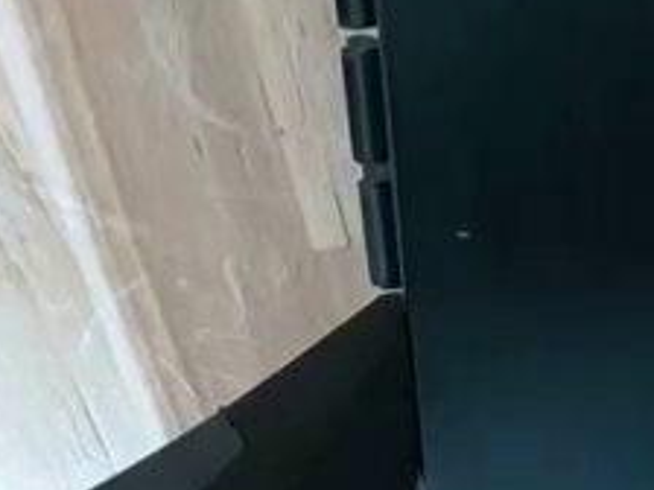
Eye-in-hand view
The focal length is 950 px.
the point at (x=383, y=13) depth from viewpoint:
8.3 centimetres
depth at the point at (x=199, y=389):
18.2 centimetres
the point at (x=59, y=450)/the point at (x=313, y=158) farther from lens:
The point at (x=59, y=450)
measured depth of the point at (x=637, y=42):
7.7 centimetres
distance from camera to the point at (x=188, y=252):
17.1 centimetres
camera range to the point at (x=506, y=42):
8.0 centimetres
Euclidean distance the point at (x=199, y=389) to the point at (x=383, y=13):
11.3 centimetres
